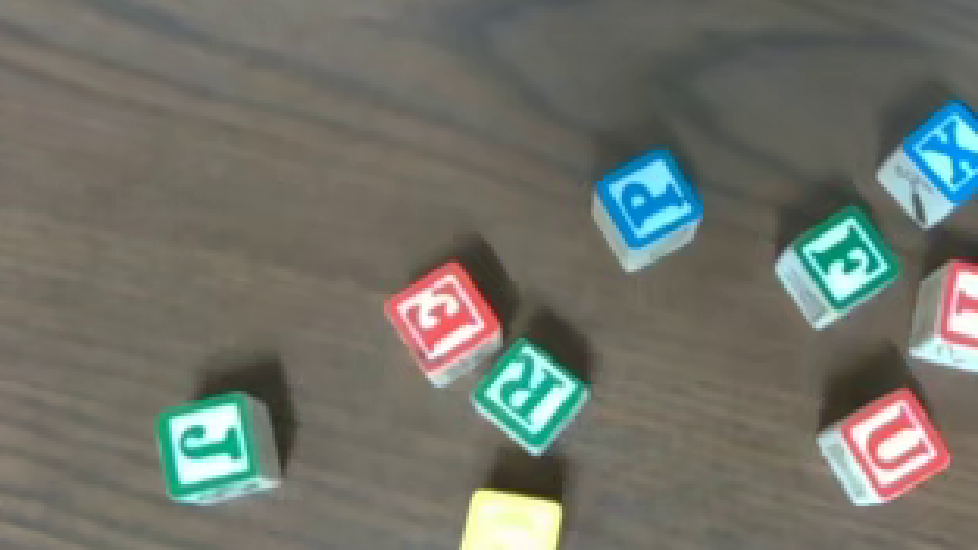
Guess how far the green-edged block at column 529, row 395 is from the lens. Tell me briefly.
Answer:
I'd say 13.5 inches.
The green-edged block at column 529, row 395 — how wide is it in reality? Tell me briefly.
Answer:
Just about 1.3 inches.
